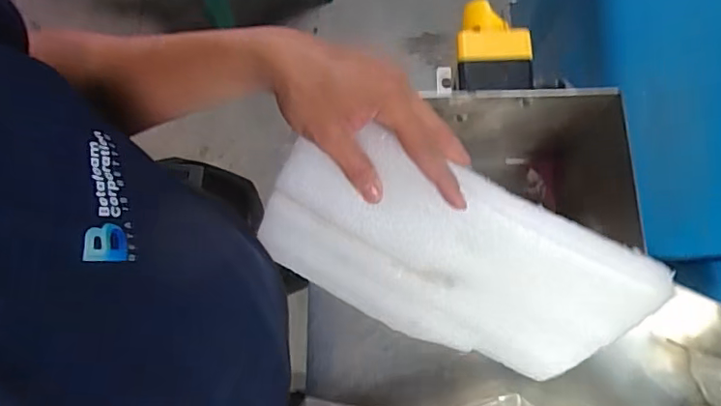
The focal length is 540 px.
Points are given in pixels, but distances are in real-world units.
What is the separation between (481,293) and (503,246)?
2.41 inches

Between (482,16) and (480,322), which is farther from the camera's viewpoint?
(482,16)

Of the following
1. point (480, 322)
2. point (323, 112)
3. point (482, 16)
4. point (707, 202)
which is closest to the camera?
point (323, 112)

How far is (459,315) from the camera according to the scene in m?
0.484

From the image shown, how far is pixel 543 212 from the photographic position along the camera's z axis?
42.0 cm

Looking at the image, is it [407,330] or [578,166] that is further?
[578,166]

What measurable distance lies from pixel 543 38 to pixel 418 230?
1.510 ft

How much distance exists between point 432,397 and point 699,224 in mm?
379

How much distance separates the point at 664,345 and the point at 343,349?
0.413 meters

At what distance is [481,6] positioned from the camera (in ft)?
1.762

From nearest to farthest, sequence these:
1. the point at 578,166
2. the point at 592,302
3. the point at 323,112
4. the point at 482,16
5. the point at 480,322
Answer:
the point at 323,112 < the point at 592,302 < the point at 480,322 < the point at 482,16 < the point at 578,166

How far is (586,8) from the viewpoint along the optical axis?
679 millimetres

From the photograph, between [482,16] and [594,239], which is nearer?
[594,239]

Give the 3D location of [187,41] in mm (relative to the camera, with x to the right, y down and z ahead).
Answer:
(-131, -123, 410)

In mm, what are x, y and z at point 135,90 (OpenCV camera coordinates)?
(-179, -90, 430)

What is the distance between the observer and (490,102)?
20.83 inches

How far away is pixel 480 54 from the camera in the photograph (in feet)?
1.733

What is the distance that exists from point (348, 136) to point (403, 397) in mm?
430

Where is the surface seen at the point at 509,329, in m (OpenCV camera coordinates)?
(0.131, 0.110, 0.471)

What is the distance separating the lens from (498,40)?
52.9 centimetres

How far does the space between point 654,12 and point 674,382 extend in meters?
0.461

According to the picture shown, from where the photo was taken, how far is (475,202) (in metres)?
0.398

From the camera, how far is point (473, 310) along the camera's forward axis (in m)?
0.470
